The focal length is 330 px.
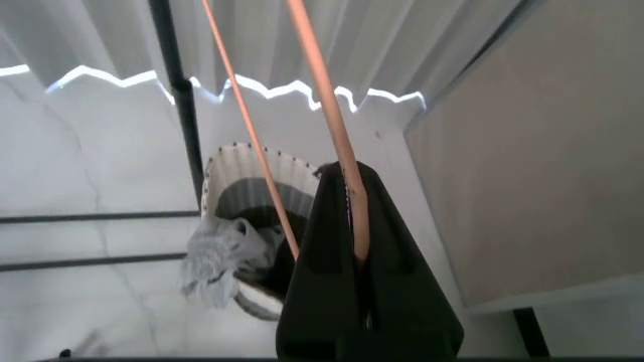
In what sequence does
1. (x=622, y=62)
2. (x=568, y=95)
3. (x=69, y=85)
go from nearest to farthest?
(x=622, y=62), (x=568, y=95), (x=69, y=85)

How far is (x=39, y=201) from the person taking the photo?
1.024 metres

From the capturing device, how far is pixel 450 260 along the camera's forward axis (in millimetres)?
1286

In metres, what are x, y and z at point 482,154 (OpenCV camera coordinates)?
(0.579, -0.100, 1.149)

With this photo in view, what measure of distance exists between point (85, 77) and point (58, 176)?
40.7 cm

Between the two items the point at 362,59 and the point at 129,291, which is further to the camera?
the point at 362,59

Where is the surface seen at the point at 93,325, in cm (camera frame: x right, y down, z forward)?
(-65.1, 41.2, 92.6)

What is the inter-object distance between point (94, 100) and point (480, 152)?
4.714ft

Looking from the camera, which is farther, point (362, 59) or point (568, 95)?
point (362, 59)

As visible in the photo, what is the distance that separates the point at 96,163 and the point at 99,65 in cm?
37.0

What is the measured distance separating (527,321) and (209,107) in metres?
1.491

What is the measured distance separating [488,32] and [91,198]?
1553 millimetres

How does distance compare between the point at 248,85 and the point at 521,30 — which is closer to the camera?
the point at 521,30

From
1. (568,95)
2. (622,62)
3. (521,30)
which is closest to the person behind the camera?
(622,62)

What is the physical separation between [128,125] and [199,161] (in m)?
0.751

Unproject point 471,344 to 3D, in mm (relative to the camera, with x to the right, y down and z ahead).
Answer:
(559, 596, 1185)

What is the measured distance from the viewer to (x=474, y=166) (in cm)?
118.1

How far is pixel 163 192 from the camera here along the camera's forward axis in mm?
1131

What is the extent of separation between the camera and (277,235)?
110.3cm

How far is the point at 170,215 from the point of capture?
3.603 feet

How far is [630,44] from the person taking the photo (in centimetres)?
76.3

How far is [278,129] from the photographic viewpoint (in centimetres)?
135.5

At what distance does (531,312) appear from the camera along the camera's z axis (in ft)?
3.948
